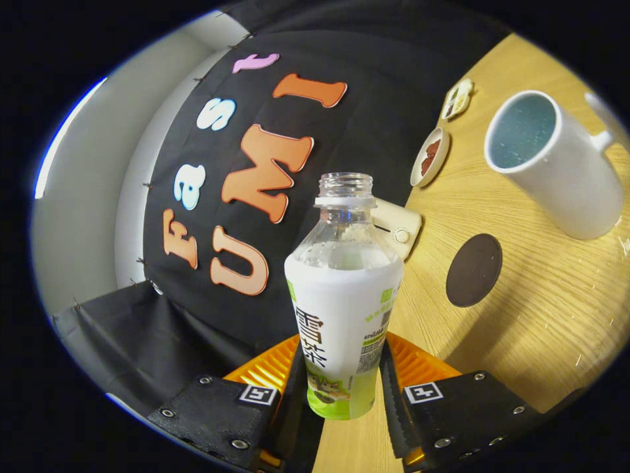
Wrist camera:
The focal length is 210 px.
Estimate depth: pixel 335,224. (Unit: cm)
around 9.4 cm

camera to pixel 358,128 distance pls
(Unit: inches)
around 24.2 in

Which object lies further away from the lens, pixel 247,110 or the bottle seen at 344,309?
pixel 247,110

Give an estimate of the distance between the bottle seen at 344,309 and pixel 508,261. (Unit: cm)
around 15.4 cm

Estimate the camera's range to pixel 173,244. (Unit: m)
around 0.913 m

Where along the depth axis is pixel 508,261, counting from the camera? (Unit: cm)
around 12.4 cm

